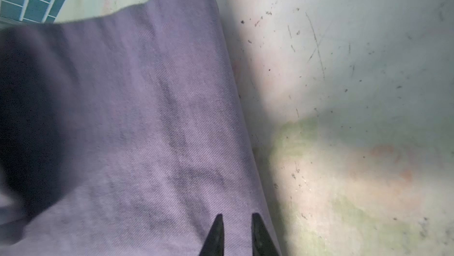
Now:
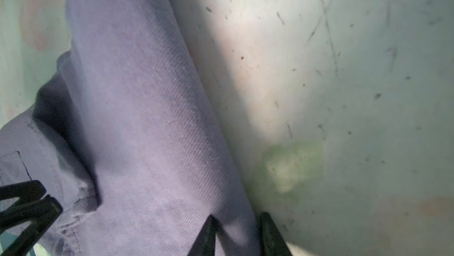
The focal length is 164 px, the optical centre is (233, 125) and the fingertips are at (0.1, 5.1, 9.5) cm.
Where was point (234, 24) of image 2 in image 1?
[265, 50]
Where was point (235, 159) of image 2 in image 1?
[262, 132]
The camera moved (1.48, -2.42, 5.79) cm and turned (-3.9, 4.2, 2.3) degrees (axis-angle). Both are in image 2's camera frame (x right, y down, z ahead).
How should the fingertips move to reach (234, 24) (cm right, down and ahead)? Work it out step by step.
In image 1: (265, 50)
Lens distortion: small
Corrected for the turn = (265, 50) rotated by (3.9, -4.2, -2.3) degrees = (250, 36)
Parallax in x = 250 - 234 = 16 px
Pixels from centre = 250 - 233 = 17 px
Depth = (focal length * move right - pixels from centre * move ahead) / parallax = (164 * 1.48 - 17 * 5.79) / 16 = (242.72 - 98.43) / 16 = 144.29 / 16 = 9.0 cm
Right of the camera: about 0.1 cm
Down from the camera: about -5.2 cm
From the fingertips = (right, down, depth) - fingertips = (0.1, -5.2, 9.0) - (0.1, 5.1, 9.5) = (0.0, -10.3, -0.5) cm
If I closed now, would that point be between the fingertips? no
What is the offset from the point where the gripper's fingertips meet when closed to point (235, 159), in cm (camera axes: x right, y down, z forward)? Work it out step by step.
In image 1: (262, 132)
Lens distortion: small
Corrected for the turn = (262, 132) rotated by (3.9, -4.2, -2.3) degrees = (250, 120)
Parallax in y = 120 - 159 = -39 px
Pixels from centre = 120 - 125 = -5 px
Depth = (focal length * move down - pixels from centre * move ahead) / parallax = (164 * (-2.42) - (-5) * 5.79) / (-39) = (-396.88 - (-28.95)) / (-39) = -367.93 / (-39) = 9.4 cm
Right of the camera: about 0.1 cm
Down from the camera: about 1.8 cm
From the fingertips = (right, down, depth) - fingertips = (0.1, 1.8, 9.4) - (0.1, 5.1, 9.5) = (0.0, -3.3, -0.1) cm
If I closed now, would that point be between the fingertips? no
